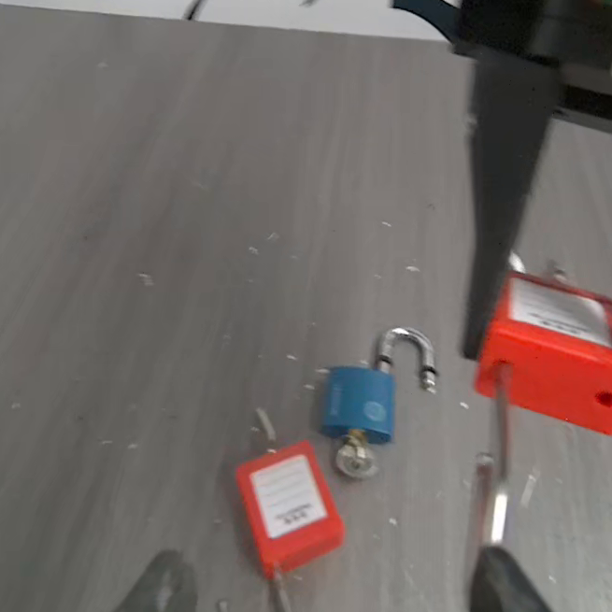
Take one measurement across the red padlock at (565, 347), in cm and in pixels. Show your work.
Physical size ≈ 3.8 cm
Endpoints: (545, 413), (583, 290)
Size in the image = √((583 - 545)² + (413 - 290)²) = 129 px
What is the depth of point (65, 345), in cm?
37.4
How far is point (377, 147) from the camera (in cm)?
51.4
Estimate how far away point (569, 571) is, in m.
0.29
